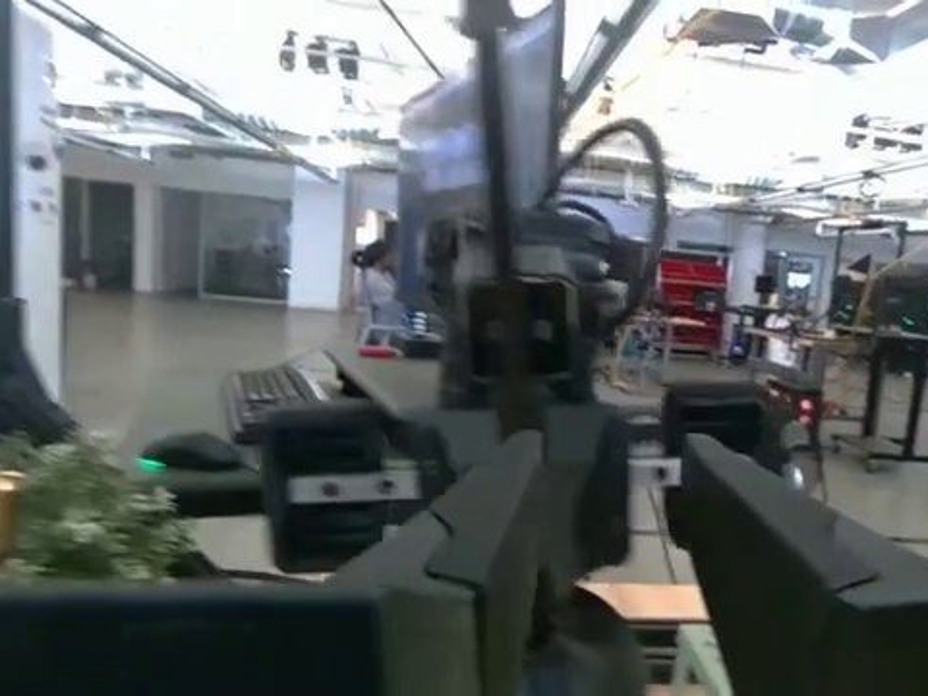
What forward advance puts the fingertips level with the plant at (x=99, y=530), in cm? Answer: approx. 21.8 cm
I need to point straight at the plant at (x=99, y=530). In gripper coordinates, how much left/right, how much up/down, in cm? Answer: left: 28.5 cm, then down: 17.8 cm
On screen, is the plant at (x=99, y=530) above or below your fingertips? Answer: below
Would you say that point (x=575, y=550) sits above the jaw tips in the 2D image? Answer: no
